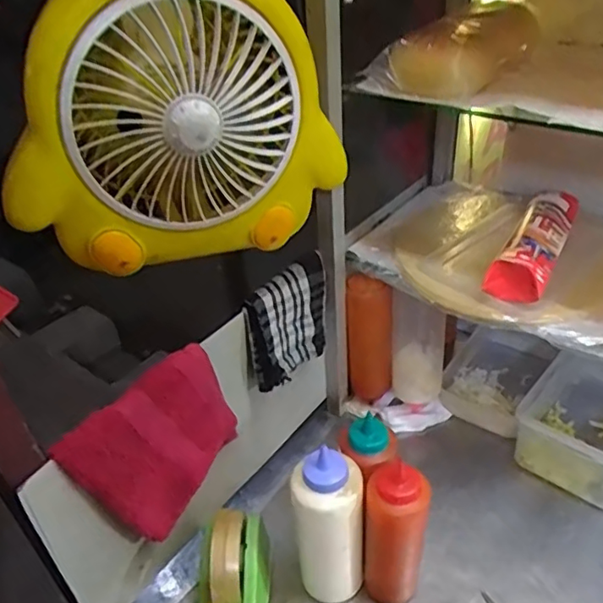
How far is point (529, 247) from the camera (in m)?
0.618
